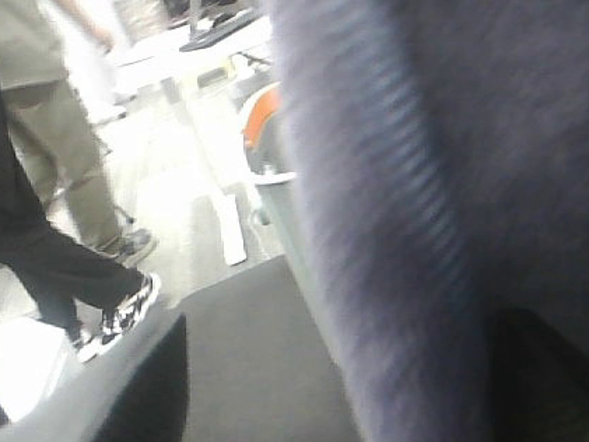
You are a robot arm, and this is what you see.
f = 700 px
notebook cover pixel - not in frame
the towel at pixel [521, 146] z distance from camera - 11.0 centimeters
